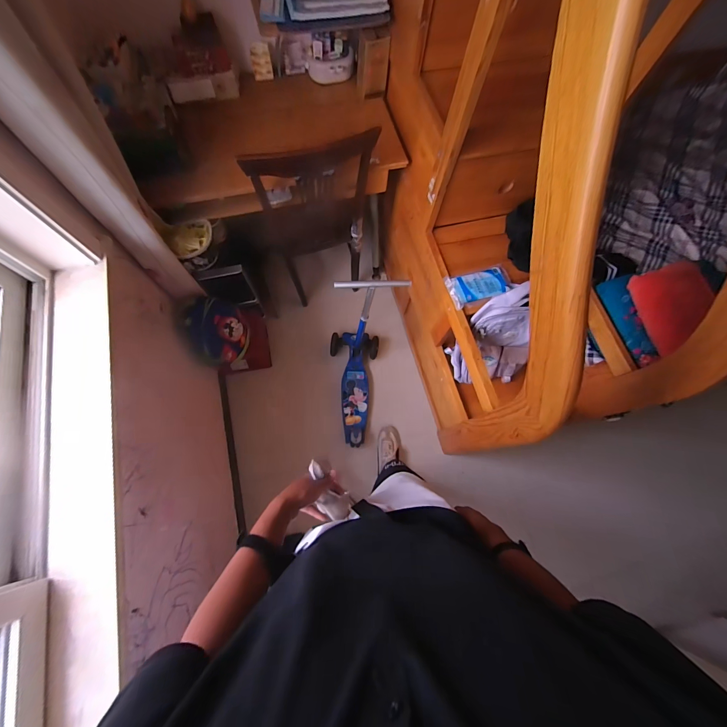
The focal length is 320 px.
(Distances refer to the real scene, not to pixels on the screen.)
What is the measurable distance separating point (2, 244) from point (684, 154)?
2.622 m

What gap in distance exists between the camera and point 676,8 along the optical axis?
73.9 cm

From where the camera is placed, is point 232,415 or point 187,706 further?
point 232,415

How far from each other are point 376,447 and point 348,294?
2.582ft

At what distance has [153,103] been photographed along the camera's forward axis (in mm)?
1019

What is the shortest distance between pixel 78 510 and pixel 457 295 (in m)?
1.121

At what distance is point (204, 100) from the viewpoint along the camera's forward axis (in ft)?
3.758

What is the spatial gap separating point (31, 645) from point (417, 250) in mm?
1429

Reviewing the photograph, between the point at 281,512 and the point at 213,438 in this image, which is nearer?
the point at 281,512

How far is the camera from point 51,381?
727mm

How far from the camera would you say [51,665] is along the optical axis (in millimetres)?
573

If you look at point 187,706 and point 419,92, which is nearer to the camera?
point 187,706

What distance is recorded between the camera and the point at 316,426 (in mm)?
1513

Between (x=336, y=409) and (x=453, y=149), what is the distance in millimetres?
1095

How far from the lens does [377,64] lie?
43.78 inches

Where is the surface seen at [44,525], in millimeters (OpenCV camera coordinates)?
(-633, 322, 641)

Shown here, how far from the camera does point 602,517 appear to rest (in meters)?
1.690

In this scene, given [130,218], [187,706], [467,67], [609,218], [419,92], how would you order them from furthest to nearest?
[609,218], [419,92], [130,218], [467,67], [187,706]

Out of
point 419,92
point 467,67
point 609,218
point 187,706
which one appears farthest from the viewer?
point 609,218

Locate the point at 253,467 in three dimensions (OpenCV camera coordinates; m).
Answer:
(-0.497, 0.471, 1.464)

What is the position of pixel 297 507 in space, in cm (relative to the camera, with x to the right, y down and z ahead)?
(-11.9, 25.9, 58.2)

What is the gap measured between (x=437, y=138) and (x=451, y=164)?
0.098 metres

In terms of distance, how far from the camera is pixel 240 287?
1.378 metres
